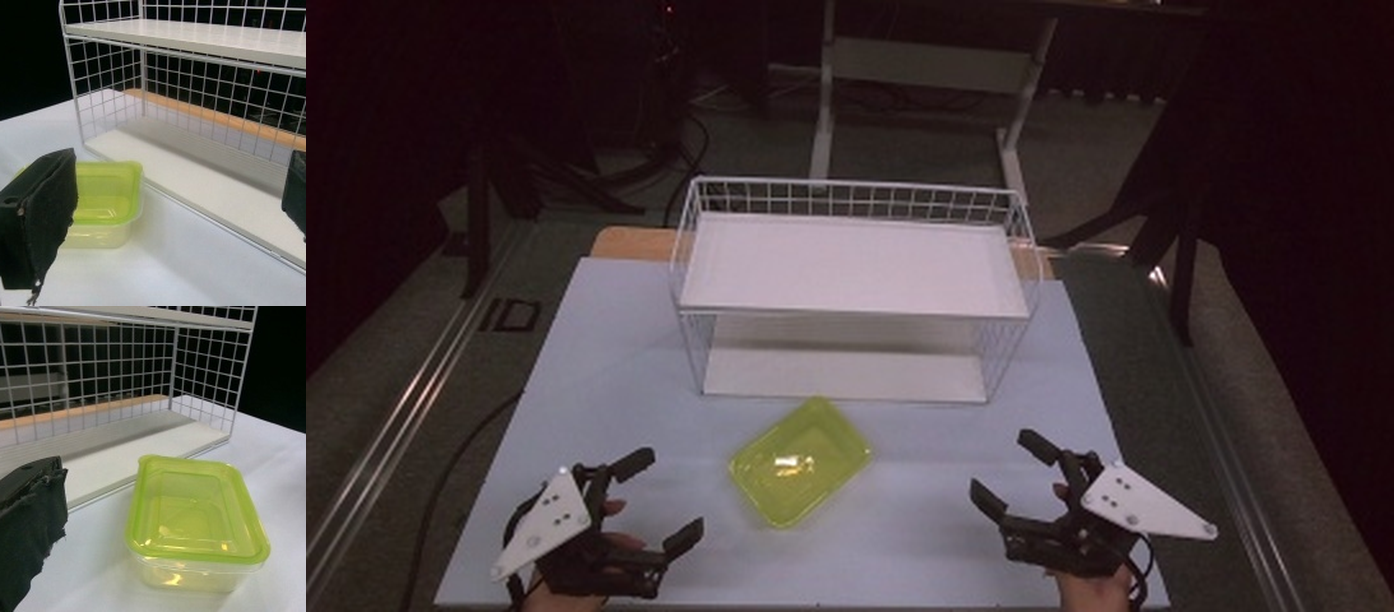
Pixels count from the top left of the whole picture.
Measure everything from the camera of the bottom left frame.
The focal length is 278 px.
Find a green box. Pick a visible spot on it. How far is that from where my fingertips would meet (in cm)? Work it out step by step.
Where the fingertips would meet: pixel (196, 477), depth ≈ 11.4 cm
Green box: pixel (193, 520), depth ≈ 29.7 cm
Ahead = object depth − fingertip depth = 29.7 − 11.4 = 18.3 cm
Right of the fingertips ≈ 1.1 cm
Down from the fingertips ≈ 5.8 cm
Total distance = √(ahead² + right² + down²) = √(18.3² + 1.1² + 5.8²) = 19.2 cm
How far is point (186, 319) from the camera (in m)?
0.322
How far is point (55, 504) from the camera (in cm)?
8.4
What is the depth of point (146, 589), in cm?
22.3
